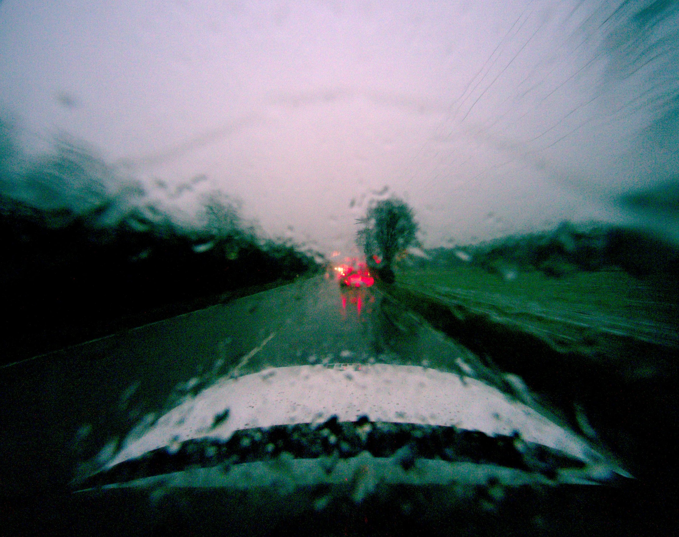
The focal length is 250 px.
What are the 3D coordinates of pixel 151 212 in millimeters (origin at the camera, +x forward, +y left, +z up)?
(15157, 11495, 3207)

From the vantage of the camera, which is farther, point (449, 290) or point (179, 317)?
point (449, 290)

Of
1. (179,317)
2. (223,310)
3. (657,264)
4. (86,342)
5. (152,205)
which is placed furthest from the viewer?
(152,205)

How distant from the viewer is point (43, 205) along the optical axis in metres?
8.47

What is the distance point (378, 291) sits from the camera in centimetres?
1559

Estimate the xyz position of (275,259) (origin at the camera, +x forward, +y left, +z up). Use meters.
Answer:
(43.80, 11.88, 1.29)

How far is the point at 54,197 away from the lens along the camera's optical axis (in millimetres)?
9516

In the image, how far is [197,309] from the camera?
33.0ft

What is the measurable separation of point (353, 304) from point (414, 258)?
18.8 ft

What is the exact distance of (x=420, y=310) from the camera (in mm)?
9028

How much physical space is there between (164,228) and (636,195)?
781 inches

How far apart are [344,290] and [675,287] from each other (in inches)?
602

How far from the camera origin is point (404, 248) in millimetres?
15436

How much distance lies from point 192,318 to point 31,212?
21.1ft

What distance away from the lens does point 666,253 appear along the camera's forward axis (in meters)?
3.64

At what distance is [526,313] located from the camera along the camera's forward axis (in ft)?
50.5

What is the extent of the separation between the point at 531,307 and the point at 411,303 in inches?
540

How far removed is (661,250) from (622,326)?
1.27 metres

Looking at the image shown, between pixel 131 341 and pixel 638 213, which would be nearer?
pixel 638 213

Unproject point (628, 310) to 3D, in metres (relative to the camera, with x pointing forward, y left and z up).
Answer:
(4.05, -4.53, -0.68)

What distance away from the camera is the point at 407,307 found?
9.84 metres

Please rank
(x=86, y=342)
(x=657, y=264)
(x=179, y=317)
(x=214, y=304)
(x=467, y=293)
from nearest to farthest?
(x=657, y=264), (x=86, y=342), (x=179, y=317), (x=214, y=304), (x=467, y=293)
